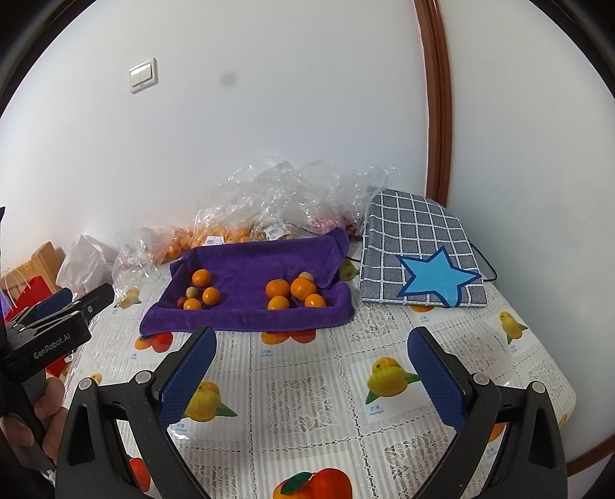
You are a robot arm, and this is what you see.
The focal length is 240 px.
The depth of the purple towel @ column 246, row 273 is 475 mm.
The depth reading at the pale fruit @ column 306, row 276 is 418 mm.
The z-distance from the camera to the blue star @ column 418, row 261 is 427 mm.
